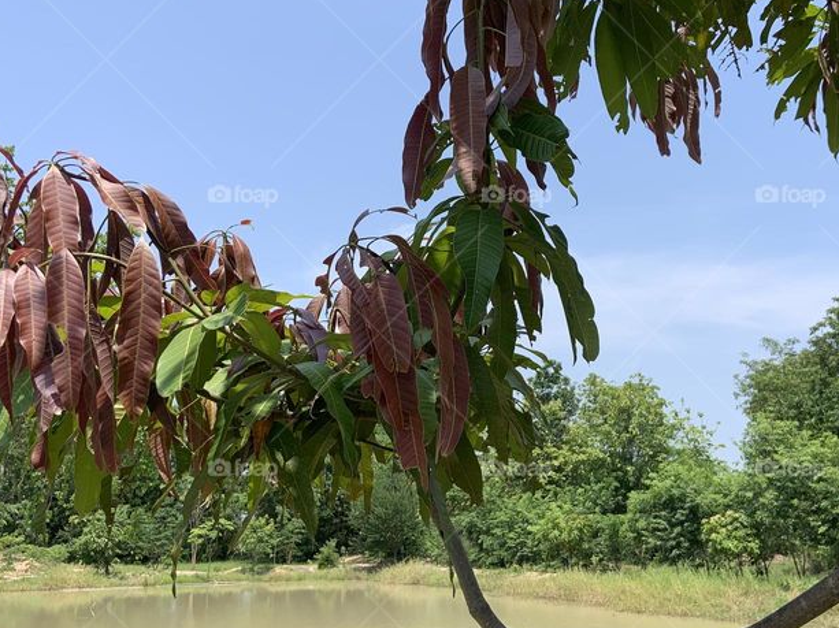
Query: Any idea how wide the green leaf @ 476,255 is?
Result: Close to 0.06 m.
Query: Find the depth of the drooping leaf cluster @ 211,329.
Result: 1.74 m or so.
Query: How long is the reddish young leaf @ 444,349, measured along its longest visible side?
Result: I make the reddish young leaf @ 444,349 about 0.25 m.
